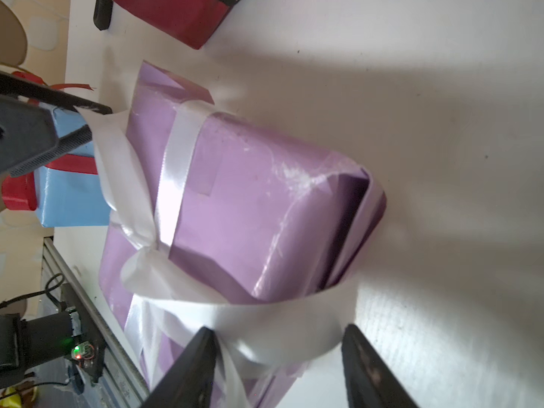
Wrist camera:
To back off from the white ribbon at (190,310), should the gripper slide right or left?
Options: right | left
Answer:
right
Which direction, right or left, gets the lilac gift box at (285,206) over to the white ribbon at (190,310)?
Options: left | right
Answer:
left
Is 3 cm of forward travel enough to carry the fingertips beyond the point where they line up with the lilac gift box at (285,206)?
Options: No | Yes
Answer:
Yes
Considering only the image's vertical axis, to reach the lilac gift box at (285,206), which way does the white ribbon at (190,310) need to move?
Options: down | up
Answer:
up
